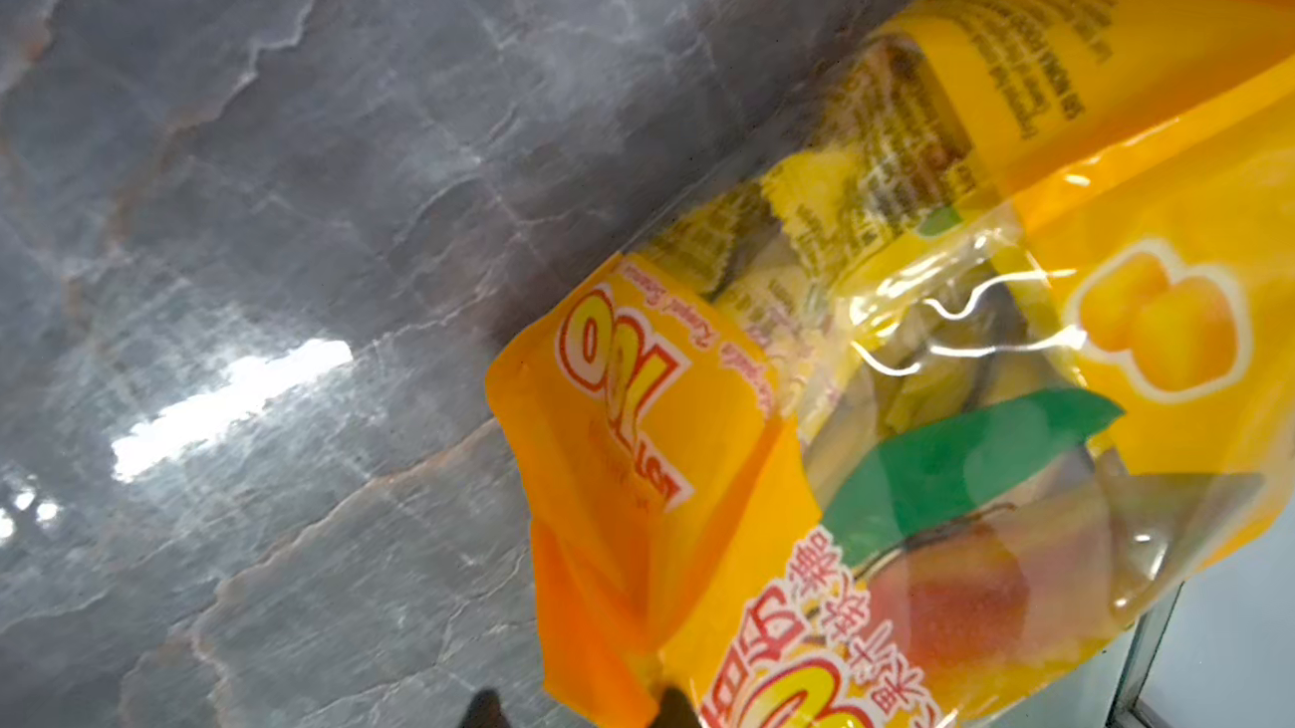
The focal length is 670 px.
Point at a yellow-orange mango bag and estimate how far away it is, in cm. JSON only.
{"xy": [930, 396], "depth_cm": 10.8}
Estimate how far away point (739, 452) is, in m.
0.096
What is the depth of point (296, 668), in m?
0.153
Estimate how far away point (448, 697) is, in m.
0.179
